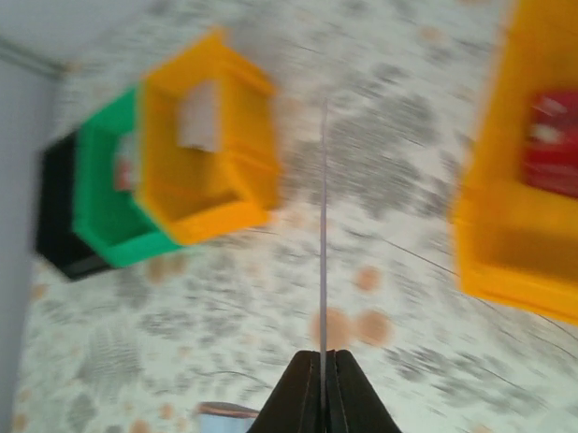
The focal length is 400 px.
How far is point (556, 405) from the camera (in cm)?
24.2
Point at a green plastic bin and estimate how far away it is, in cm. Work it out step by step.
Location: (113, 226)
Endpoints: (93, 116), (133, 263)
Size in pixels = sqrt((133 - 93)^2 + (263 - 116)^2) = 152 px
Real size ≈ 18.5 cm
Depth = focal length * real size / size in pixels = 400 * 18.5 / 152 = 48.7 cm
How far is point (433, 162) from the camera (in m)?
0.310
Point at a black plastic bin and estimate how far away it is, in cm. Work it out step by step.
Location: (69, 254)
Endpoints: (45, 150), (78, 279)
Size in pixels = sqrt((78 - 45)^2 + (279 - 150)^2) = 133 px
Real size ≈ 18.1 cm
Depth = focal length * real size / size in pixels = 400 * 18.1 / 133 = 54.4 cm
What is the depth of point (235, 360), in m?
0.393
